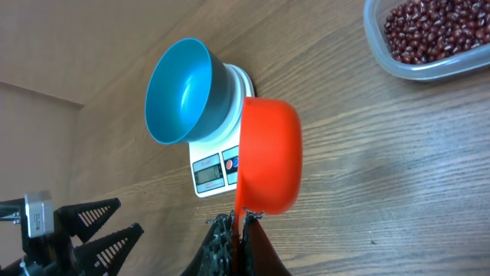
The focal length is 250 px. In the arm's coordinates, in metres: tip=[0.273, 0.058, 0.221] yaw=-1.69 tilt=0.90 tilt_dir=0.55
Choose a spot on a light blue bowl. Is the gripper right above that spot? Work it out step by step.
Light blue bowl: at (187, 103)
Where the gripper would land: (372, 208)
Offset right in the picture ≈ -0.280 m
Offset up in the picture ≈ 0.174 m
Picture right, in the arm's axes = (cos(yaw), sin(yaw)) = (cos(-1.69), sin(-1.69)) = (-0.119, -0.993)
Picture up, in the arm's axes = (-sin(yaw), cos(yaw)) = (0.993, -0.119)
Move = offset right × picture right + offset up × picture up = -0.280 × (-0.119, -0.993) + 0.174 × (0.993, -0.119) = (0.206, 0.257) m
New position = tip + move = (0.273, 0.058) + (0.206, 0.257) = (0.479, 0.315) m
Distance to move = √(0.206² + 0.257²) = 0.329 m
Lined up (within 0.02 m)? 0.329 ≥ 0.02, so no
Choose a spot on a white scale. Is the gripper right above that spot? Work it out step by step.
White scale: at (213, 152)
Where the gripper would land: (372, 208)
Offset right in the picture ≈ -0.231 m
Offset up in the picture ≈ 0.083 m
Picture right, in the arm's axes = (cos(yaw), sin(yaw)) = (cos(-1.69), sin(-1.69)) = (-0.119, -0.993)
Picture up, in the arm's axes = (-sin(yaw), cos(yaw)) = (0.993, -0.119)
Move = offset right × picture right + offset up × picture up = -0.231 × (-0.119, -0.993) + 0.083 × (0.993, -0.119) = (0.110, 0.220) m
New position = tip + move = (0.273, 0.058) + (0.110, 0.220) = (0.383, 0.278) m
Distance to move = √(0.110² + 0.220²) = 0.246 m
Lined up (within 0.02 m)? 0.246 ≥ 0.02, so no
